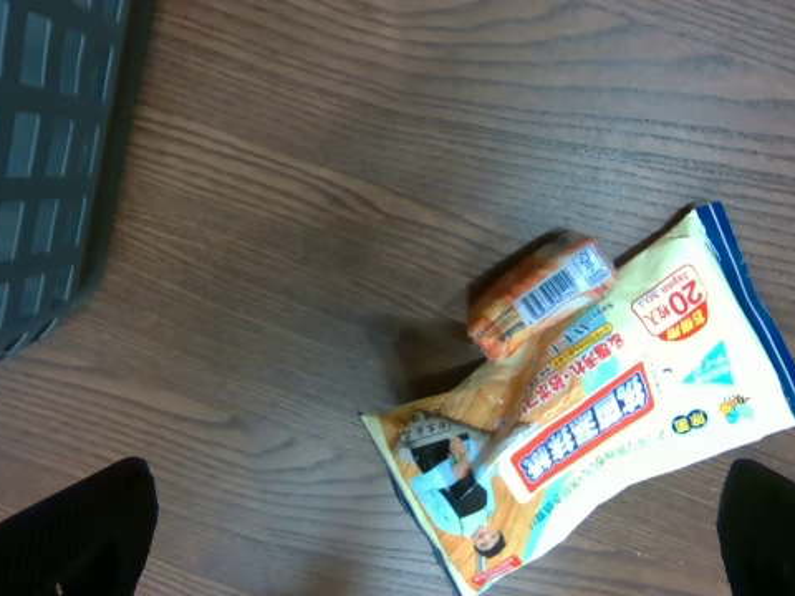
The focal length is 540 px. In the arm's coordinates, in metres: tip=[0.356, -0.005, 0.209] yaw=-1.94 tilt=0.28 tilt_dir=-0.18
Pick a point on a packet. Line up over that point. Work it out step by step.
Packet: at (651, 381)
Spot straight below the gripper: (448, 291)
Gap right in the image ~ 0.108 m
Gap up in the image ~ -0.042 m
Image right, in the arm's axes = (cos(yaw), sin(yaw)) = (cos(-1.94), sin(-1.94)) = (-0.361, -0.933)
Image up, in the arm's axes = (-sin(yaw), cos(yaw)) = (0.933, -0.361)
Move = gap right * image right + gap up * image up = 0.108 * (-0.361, -0.933) + (-0.042) * (0.933, -0.361) = (-0.078, -0.086) m
Goal = tip + move = (0.356, -0.005) + (-0.078, -0.086) = (0.278, -0.091) m
Length of the move = sqrt((-0.078)**2 + (-0.086)**2) = 0.116 m
Lined up already (within 0.02 m)? 0.116 >= 0.02, so no
